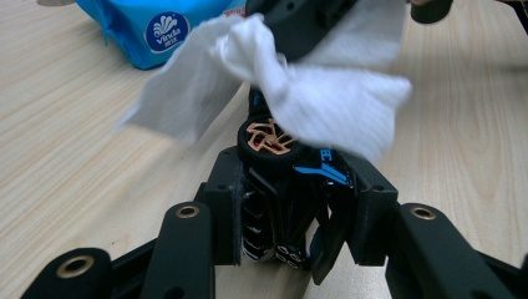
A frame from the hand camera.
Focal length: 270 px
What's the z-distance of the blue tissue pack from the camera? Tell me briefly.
Looks like 7.9 in.
